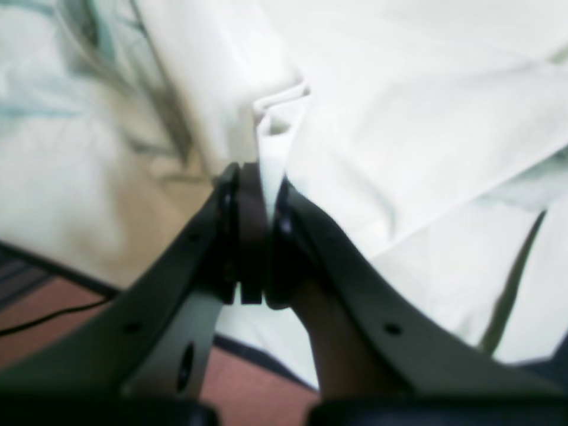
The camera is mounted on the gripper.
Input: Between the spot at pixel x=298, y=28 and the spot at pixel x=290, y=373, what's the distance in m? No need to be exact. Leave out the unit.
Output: 0.19
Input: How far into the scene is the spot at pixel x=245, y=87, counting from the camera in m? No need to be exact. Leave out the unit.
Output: 0.14
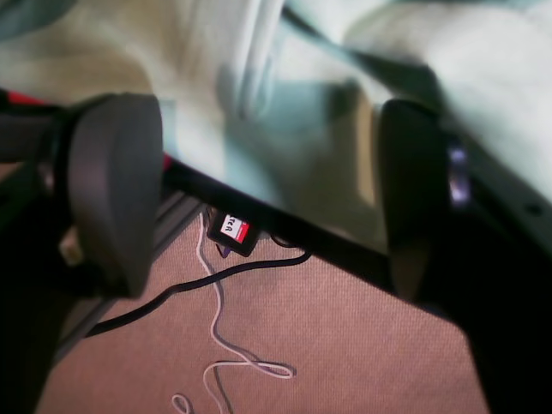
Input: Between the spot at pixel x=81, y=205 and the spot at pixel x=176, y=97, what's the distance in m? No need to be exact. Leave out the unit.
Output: 0.04
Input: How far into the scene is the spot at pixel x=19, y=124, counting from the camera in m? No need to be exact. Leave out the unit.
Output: 0.12
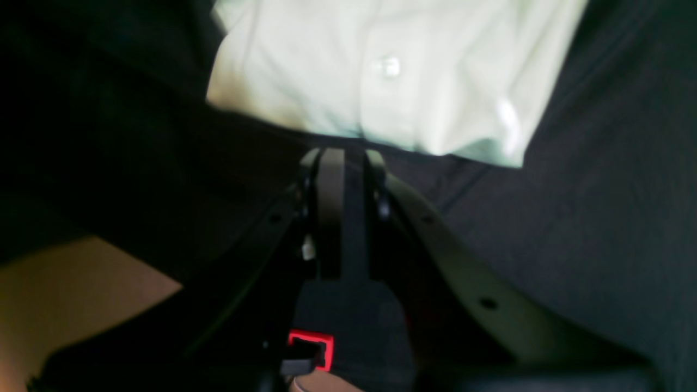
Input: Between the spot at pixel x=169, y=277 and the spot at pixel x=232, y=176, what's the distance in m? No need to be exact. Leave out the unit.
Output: 0.11
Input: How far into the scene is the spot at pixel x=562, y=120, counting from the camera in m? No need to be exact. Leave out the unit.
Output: 0.18
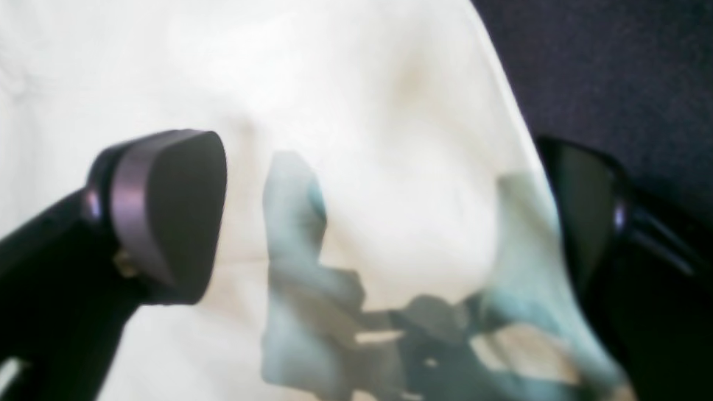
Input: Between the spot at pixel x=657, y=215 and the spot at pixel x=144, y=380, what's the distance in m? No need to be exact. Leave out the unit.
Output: 0.21
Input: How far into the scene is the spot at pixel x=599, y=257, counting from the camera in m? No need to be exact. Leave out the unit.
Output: 0.07
